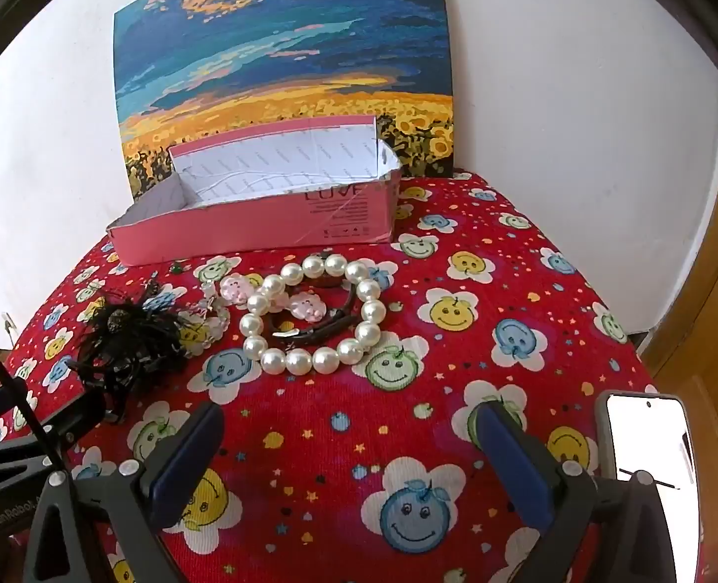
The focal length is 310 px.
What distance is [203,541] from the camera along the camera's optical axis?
76mm

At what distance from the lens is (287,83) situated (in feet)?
1.044

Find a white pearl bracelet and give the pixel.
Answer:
(316,315)

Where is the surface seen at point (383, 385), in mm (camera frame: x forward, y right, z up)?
(137, 12, -44)

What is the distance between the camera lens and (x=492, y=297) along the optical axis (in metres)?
0.183

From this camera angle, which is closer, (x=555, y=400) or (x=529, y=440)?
(x=529, y=440)

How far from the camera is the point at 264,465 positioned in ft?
0.345

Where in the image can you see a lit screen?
(650, 439)

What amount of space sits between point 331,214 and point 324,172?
16.6cm

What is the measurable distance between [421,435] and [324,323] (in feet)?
0.258

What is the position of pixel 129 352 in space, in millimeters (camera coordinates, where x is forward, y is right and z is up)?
(125, -122, -30)

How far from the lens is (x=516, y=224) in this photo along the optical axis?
26.6 cm

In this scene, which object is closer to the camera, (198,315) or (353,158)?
(198,315)

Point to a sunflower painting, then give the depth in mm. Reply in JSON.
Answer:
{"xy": [283, 72], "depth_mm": 309}

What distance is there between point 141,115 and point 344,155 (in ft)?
1.062

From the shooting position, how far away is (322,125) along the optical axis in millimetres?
316

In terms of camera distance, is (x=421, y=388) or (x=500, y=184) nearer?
(x=421, y=388)

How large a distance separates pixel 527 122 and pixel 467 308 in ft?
1.279

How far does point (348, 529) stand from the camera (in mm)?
84

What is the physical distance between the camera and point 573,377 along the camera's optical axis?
5.08 inches
